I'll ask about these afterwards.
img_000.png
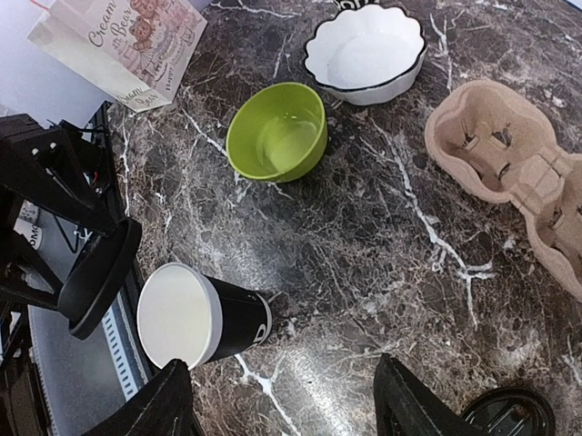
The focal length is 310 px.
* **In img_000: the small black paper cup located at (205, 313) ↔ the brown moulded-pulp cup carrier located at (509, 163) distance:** 11.4 inches
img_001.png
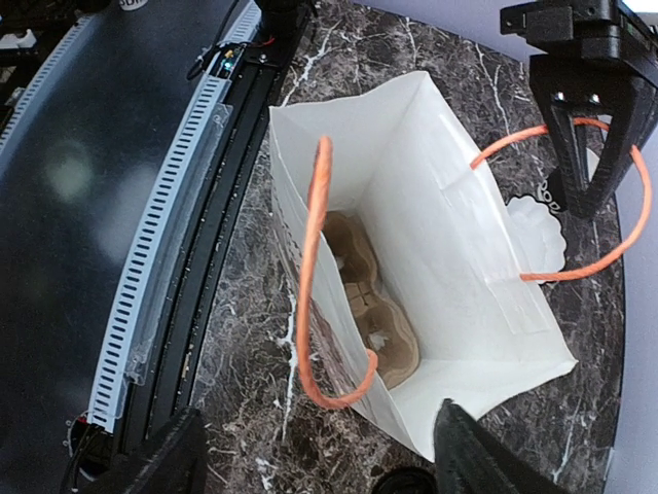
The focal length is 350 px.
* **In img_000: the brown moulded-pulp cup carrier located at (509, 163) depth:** 9.1 inches
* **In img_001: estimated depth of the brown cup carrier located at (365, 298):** 16.0 inches
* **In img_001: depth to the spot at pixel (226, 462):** 14.0 inches
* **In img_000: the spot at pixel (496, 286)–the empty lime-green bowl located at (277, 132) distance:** 10.8 inches
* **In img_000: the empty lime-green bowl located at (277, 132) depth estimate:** 13.6 inches
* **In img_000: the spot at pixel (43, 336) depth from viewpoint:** 21.2 inches
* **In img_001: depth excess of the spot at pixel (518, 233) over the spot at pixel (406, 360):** 4.3 inches
